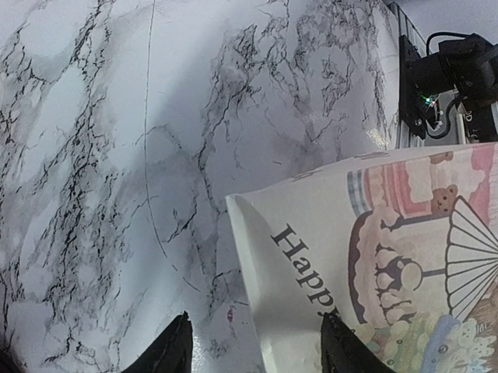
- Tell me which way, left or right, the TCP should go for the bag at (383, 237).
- right
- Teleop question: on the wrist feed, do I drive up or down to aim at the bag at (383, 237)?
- up
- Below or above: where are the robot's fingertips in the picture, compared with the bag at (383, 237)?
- below
